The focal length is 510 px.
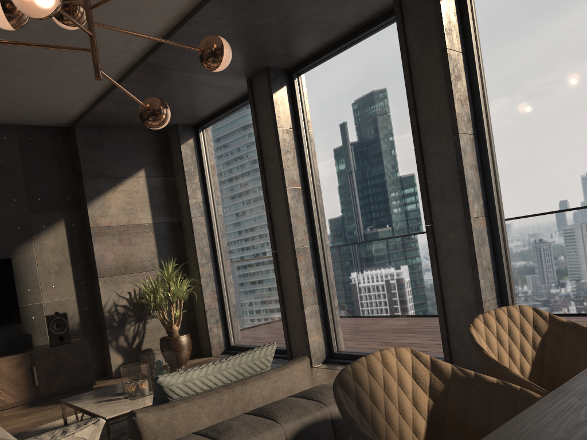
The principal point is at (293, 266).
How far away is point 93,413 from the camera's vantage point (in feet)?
10.6

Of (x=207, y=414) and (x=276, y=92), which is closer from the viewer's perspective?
(x=207, y=414)

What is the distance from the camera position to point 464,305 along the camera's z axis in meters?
3.71

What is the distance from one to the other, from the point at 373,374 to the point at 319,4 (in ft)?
11.4

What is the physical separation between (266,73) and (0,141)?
3076mm

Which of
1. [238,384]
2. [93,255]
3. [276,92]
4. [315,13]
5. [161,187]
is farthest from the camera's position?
[161,187]

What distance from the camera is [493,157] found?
3.69 meters

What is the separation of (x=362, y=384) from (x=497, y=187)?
9.60 feet

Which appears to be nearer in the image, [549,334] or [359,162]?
[549,334]

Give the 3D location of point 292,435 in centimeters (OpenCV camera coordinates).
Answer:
(0, 56, 166)

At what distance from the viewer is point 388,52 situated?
4261 mm

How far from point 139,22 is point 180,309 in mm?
3233

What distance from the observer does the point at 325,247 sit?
5.11 metres

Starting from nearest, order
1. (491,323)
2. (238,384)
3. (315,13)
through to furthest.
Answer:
(491,323)
(238,384)
(315,13)

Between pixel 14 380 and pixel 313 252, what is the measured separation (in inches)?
128

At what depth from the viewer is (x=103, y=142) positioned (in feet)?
20.1

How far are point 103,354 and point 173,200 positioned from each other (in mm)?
2139

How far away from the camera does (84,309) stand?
19.8ft

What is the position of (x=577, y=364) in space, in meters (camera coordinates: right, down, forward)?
(0.97, 0.33, 1.72)

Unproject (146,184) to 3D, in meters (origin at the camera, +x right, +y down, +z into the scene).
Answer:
(-1.87, -1.04, 6.45)

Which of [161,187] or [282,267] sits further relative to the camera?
[161,187]

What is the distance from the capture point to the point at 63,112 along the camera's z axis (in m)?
5.56

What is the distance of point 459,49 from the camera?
12.0ft
